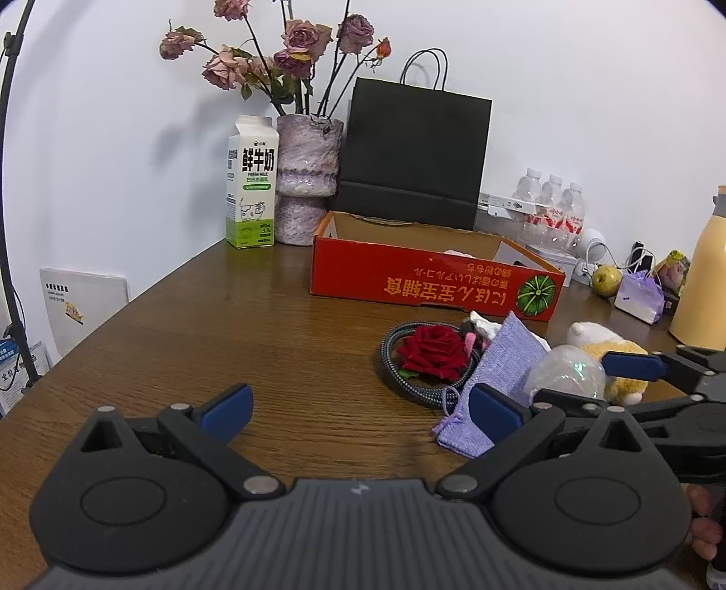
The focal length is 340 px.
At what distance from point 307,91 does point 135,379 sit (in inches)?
19.56

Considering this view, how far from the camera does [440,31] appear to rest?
53.9 centimetres

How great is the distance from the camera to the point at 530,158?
0.646 meters

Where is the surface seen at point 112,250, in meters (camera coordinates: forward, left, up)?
(0.722, 0.668, 0.141)

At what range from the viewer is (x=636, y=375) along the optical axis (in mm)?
181

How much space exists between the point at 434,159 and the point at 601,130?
0.501 meters

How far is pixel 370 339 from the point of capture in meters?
0.319

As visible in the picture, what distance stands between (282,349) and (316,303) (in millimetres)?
105

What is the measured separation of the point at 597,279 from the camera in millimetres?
591

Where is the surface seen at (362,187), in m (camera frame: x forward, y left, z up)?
(0.576, -0.002, 0.204)

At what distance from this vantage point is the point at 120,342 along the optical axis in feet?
0.818

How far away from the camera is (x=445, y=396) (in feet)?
0.764

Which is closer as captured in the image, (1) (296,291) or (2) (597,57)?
(1) (296,291)

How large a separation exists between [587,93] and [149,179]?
3.555 ft

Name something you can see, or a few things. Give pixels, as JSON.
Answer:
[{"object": "coiled cable", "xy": [395, 368]}]

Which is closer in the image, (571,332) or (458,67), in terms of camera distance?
(571,332)

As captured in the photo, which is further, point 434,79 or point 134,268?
point 134,268

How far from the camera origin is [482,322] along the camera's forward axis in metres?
0.291
